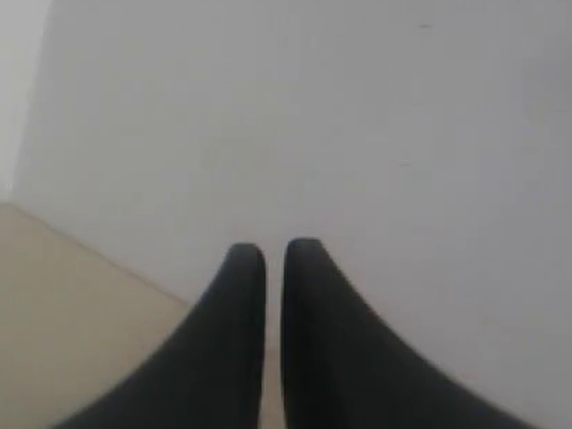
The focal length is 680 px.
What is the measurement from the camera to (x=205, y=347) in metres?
0.09

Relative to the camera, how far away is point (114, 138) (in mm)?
575

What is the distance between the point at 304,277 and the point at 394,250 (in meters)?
0.43

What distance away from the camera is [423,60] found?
44.5 cm

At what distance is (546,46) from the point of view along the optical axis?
414mm

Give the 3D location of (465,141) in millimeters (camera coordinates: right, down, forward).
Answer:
(122, -50, 465)

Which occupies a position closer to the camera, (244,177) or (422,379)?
(422,379)

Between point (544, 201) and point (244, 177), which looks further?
point (244, 177)

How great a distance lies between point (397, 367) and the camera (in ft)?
0.27

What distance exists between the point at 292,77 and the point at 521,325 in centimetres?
25.2

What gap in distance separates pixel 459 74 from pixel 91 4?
285 mm

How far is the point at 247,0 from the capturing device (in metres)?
0.47

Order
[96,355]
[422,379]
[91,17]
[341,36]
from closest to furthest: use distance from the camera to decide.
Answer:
[422,379] → [341,36] → [91,17] → [96,355]

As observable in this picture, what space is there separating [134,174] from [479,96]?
0.30m

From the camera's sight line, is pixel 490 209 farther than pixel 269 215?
No

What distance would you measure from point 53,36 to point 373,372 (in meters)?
0.54

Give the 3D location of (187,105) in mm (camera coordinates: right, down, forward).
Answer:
(-78, -86, 531)

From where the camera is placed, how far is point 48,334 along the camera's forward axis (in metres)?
0.59

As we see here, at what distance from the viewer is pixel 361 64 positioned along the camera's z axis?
0.46m

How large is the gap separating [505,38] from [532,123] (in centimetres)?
6.0

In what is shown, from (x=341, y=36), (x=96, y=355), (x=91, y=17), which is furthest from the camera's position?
(x=96, y=355)

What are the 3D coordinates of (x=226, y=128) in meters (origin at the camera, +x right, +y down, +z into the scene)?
(-0.047, -0.067, 0.529)

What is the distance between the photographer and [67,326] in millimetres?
604
